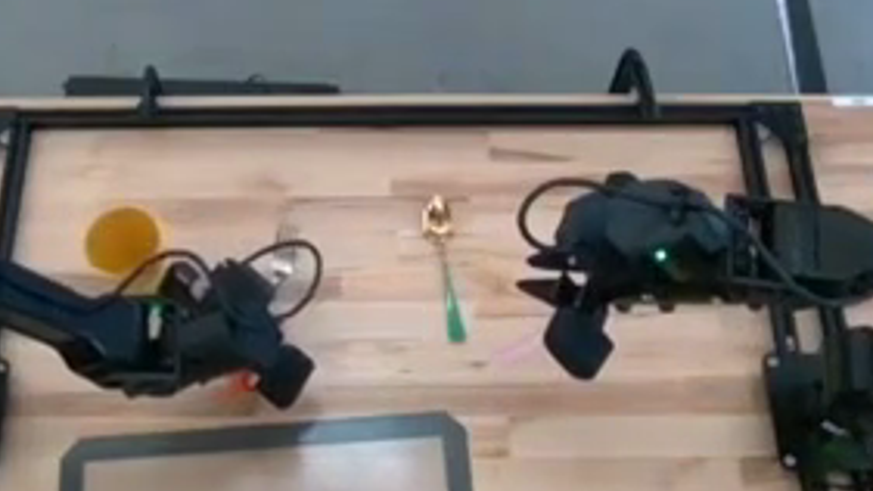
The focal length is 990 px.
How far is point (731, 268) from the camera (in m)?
0.74
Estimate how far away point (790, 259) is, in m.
0.73
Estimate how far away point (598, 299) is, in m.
0.85
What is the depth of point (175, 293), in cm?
99.0
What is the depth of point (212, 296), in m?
0.93
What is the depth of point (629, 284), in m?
0.82
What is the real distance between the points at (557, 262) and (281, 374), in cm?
28.0
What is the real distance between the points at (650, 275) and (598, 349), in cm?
7.7
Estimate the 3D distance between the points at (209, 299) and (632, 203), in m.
0.40
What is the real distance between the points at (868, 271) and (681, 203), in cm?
14.1
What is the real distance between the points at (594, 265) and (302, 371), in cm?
30.1
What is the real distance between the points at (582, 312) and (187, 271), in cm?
39.1
